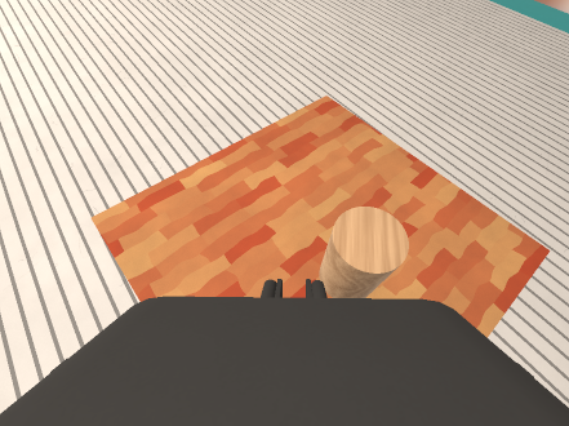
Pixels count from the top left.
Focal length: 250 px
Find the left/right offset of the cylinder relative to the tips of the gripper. Right: 4.1 cm
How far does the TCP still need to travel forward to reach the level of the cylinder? 3.1 cm
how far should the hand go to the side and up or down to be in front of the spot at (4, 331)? Left: 21.5 cm and down: 5.7 cm
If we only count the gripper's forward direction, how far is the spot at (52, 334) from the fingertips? 4.9 cm
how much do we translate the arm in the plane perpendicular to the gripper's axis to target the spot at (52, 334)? Left: 18.0 cm and down: 6.0 cm
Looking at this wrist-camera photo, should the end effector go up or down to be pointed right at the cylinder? Up
